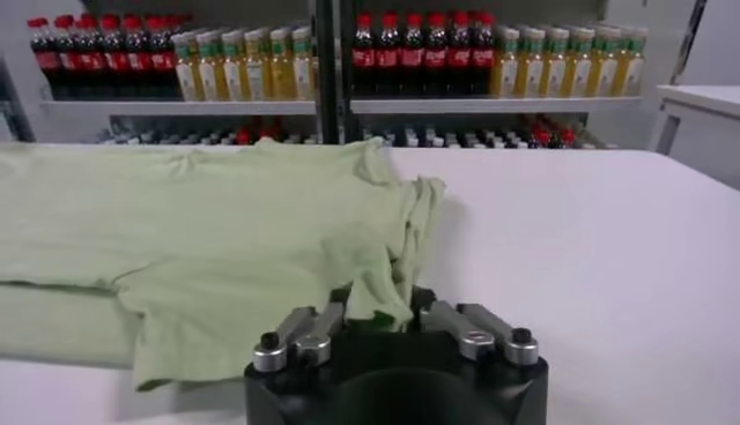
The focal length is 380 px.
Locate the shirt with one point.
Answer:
[231,232]

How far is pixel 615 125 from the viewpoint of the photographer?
1169mm

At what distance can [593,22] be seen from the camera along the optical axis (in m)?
1.07

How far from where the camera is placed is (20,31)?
1.13m

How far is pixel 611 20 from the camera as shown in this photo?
3.467 ft
